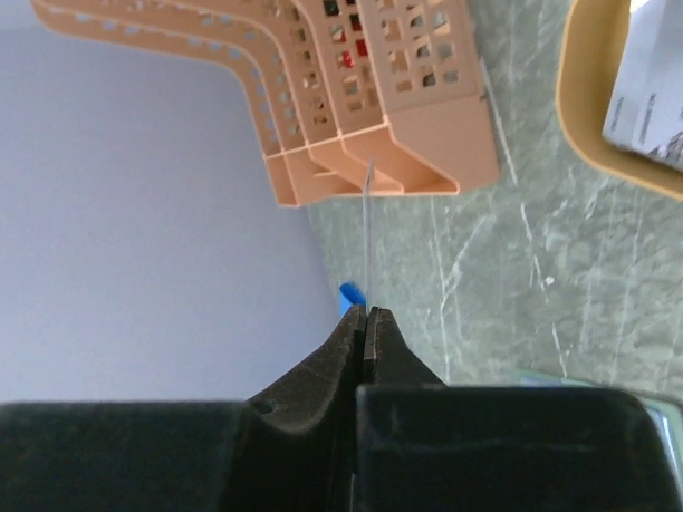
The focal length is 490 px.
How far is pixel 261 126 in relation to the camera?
60.9cm

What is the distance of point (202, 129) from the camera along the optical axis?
796 mm

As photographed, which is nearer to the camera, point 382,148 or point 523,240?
point 523,240

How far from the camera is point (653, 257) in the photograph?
0.899ft

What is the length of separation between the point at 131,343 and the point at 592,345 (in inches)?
25.23

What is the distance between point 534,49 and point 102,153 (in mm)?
646

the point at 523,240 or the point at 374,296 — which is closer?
the point at 523,240

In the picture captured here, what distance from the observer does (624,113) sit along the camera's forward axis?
0.760 feet

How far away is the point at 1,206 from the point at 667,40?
0.779 meters

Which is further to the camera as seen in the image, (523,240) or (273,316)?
(273,316)

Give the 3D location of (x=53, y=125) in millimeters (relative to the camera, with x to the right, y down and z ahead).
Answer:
(-404, -184, 722)

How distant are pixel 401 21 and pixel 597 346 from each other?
270mm

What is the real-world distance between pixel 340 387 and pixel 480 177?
31.4cm

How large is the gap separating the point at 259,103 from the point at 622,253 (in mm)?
454

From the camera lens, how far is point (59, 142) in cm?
72.4

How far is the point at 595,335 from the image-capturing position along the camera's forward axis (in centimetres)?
33.5

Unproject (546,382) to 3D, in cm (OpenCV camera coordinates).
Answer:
(17.7, 10.9, 40.1)

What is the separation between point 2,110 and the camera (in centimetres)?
70.0

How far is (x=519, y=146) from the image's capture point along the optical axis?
0.346m

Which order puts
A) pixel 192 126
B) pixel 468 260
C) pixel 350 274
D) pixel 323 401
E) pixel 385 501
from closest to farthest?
pixel 385 501 < pixel 323 401 < pixel 468 260 < pixel 350 274 < pixel 192 126

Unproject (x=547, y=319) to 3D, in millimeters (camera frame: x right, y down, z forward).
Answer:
(167, 52, 377)

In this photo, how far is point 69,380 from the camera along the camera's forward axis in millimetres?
715

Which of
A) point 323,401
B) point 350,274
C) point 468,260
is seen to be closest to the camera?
point 323,401
